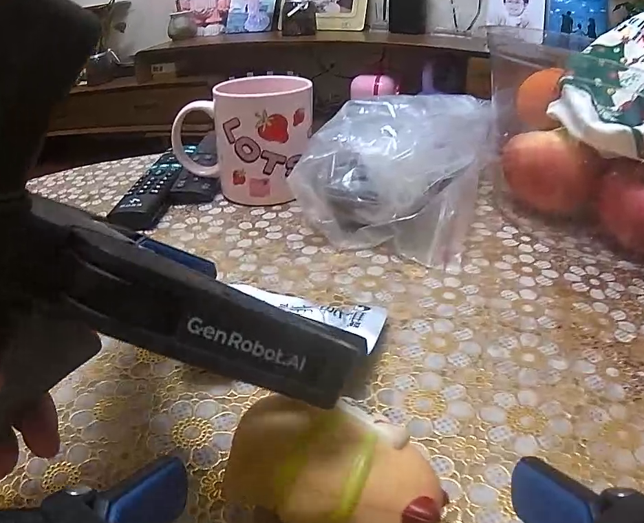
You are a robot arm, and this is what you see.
If you measured from the camera, would point 151,320 or point 372,171 be closer? Answer: point 151,320
i need the depth for point 104,312
Use millimeters. No need to be exact. Answer: 124 millimetres
Which sits further from the lens, point 400,43 or point 336,20? Answer: point 336,20
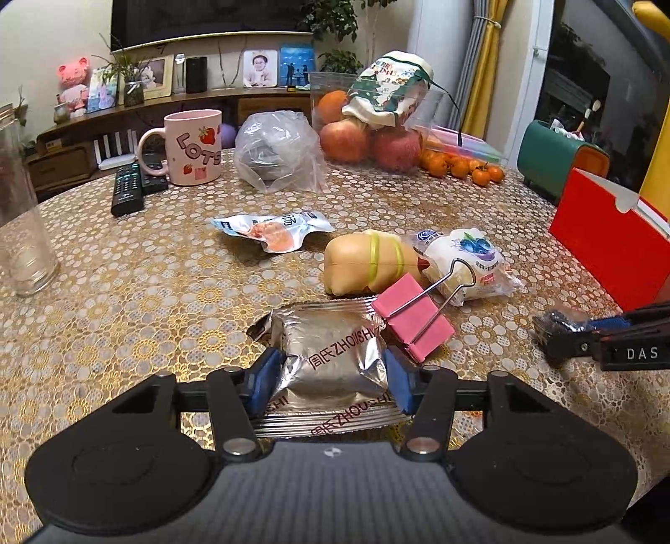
If you measured from the camera, would point 144,68 or point 411,97 be closer? Answer: point 411,97
i need the depth for point 396,147
Use millimeters. No need to be exact. Answer: 446 millimetres
Which sits further from the lens, point 149,221 or point 558,319? Answer: point 149,221
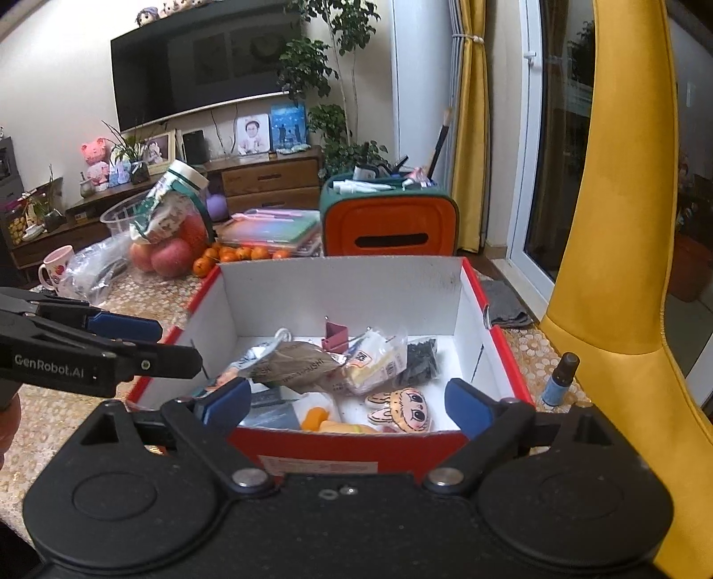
If you measured from the camera, would point 452,204 or point 96,153 be closer? Answer: point 452,204
i need the depth for point 305,308
Use millimeters. No need to be exact. Answer: 386 millimetres
Which sits further from the lens, point 564,91 or point 342,192? Answer: point 564,91
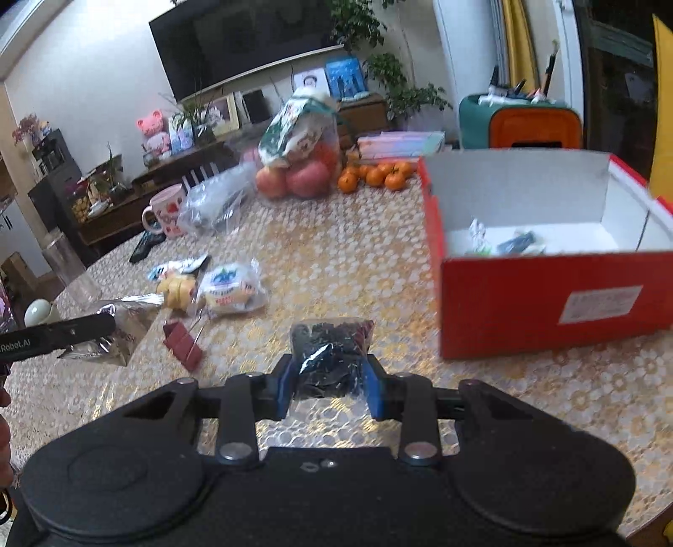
If you measured from the camera, would point 525,257 or point 345,48 be closer? Answer: point 525,257
i need the depth for point 204,127
Use millimeters. No need to be exact. Answer: 1605 millimetres
Which sits further from the lens, point 508,77 or point 508,211? Answer: point 508,77
